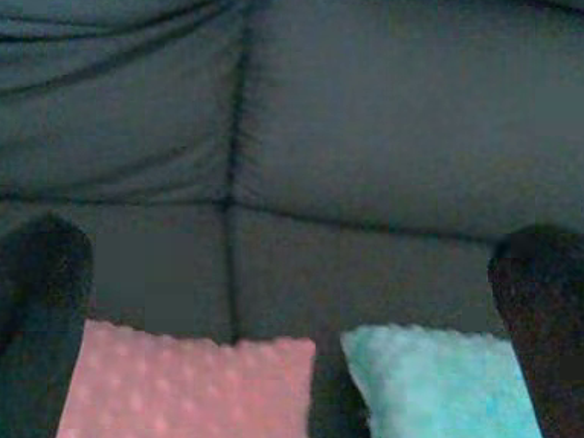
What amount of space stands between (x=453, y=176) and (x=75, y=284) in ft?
1.81

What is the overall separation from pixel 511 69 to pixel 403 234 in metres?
0.19

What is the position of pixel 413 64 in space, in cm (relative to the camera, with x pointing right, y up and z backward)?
(11.3, 14.4, -58.1)

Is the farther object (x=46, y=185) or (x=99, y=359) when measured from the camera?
(x=46, y=185)

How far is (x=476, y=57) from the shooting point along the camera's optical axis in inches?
23.31

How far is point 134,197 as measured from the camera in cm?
56.3

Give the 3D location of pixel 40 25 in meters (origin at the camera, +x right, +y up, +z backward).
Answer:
(-0.205, 0.158, -0.481)

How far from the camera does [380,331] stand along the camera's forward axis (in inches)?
17.64

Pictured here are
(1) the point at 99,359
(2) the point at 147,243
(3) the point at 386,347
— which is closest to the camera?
(1) the point at 99,359

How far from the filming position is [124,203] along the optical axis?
22.13 inches

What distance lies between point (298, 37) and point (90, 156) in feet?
0.72

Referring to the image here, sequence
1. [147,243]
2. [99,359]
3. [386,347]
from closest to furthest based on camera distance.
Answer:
[99,359]
[386,347]
[147,243]

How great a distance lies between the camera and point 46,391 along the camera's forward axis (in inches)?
2.99

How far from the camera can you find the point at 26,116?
50.0 centimetres

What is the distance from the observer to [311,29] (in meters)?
0.57

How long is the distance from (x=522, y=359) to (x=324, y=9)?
0.52 m

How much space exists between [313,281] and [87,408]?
27.8cm

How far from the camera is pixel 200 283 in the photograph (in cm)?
52.3

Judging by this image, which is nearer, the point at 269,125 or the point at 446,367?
the point at 446,367

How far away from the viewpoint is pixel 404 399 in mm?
394

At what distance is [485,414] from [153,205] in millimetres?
341

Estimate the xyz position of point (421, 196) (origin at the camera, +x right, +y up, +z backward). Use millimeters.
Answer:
(125, 22, -610)
